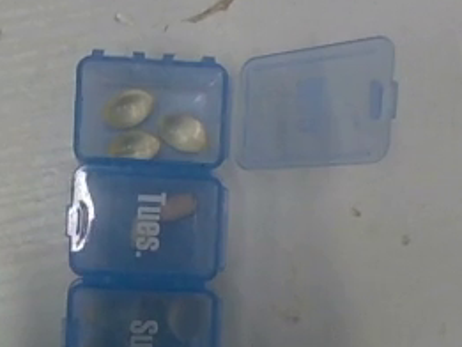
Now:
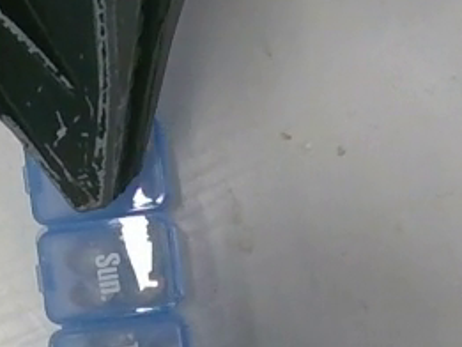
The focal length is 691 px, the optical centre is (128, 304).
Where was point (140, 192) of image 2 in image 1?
moved
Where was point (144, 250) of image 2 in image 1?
moved
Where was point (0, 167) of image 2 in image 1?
[49, 171]
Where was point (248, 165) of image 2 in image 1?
[313, 233]
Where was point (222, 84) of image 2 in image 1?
[304, 143]
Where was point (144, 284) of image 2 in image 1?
moved
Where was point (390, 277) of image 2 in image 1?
out of view
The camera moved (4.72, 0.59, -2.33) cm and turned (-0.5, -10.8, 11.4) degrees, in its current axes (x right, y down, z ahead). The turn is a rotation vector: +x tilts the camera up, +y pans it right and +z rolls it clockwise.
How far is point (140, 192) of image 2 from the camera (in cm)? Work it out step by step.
Same point in image 1: it moved, so can't triangulate
Estimated depth ≈ 19.1 cm
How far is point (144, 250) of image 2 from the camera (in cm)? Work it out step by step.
Same point in image 1: it moved, so can't triangulate
Estimated depth ≈ 19.0 cm
